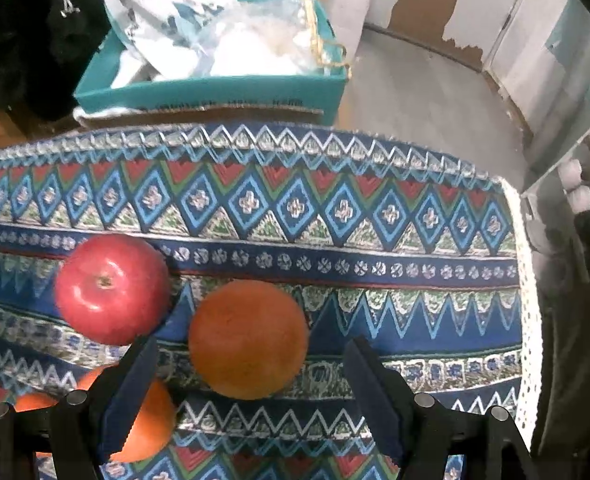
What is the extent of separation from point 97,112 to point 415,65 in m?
1.211

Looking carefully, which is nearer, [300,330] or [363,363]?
[363,363]

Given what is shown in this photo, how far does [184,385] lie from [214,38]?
388mm

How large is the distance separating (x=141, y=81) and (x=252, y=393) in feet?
1.391

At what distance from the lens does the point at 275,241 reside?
205mm

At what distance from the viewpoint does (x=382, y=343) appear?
0.189 meters

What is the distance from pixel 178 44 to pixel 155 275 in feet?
1.143

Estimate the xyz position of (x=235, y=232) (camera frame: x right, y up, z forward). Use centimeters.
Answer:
(-4.2, 0.5, 20.3)

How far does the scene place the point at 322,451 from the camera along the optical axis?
0.155 metres

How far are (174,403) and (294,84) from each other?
13.24 inches

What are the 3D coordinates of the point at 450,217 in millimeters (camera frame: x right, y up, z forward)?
(130, 21, 218)

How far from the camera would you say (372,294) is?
201 mm

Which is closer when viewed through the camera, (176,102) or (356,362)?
(356,362)

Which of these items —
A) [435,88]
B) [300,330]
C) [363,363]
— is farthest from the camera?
[435,88]

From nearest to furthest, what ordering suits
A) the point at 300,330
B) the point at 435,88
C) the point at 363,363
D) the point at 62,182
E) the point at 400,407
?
the point at 400,407, the point at 363,363, the point at 300,330, the point at 62,182, the point at 435,88

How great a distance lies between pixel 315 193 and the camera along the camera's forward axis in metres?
0.216

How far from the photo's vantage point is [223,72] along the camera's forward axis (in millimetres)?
311

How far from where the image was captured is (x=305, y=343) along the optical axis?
0.475 ft

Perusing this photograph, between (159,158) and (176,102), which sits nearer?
(159,158)

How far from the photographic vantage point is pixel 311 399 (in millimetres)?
169

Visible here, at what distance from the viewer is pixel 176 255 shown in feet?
0.635

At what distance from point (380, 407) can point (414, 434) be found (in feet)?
0.054

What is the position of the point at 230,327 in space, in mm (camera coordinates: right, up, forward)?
(-31, -43, 134)
